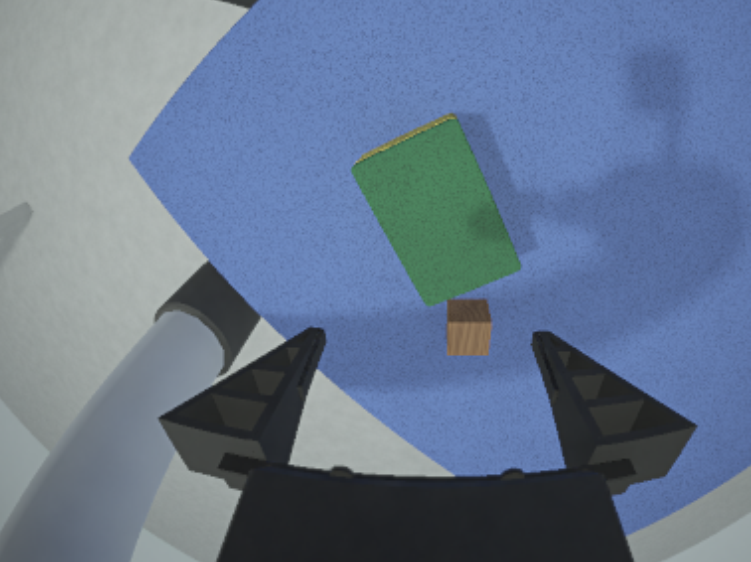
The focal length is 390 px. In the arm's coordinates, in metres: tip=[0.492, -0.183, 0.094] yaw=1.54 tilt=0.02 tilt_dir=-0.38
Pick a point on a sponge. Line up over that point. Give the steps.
Sponge: pixel (438, 211)
Where the gripper would land: (432, 215)
Error right in the image ≈ 0.004 m
Error up in the image ≈ 0.003 m
Image right, in the arm's axes = (cos(yaw), sin(yaw)) = (cos(1.54), sin(1.54)) = (0.031, 1.000)
Image up, in the arm's axes = (-sin(yaw), cos(yaw)) = (-1.000, 0.031)
Move = error right * image right + error up * image up = 0.004 * (0.031, 1.000) + 0.003 * (-1.000, 0.031) = (-0.003, 0.004) m
New position = tip + move = (0.492, -0.183) + (-0.003, 0.004) = (0.489, -0.179) m
Length of the move = sqrt((-0.003)^2 + 0.004^2) = 0.005 m
Lined up before moving (within 0.02 m)? 0.005 < 0.02, so yes
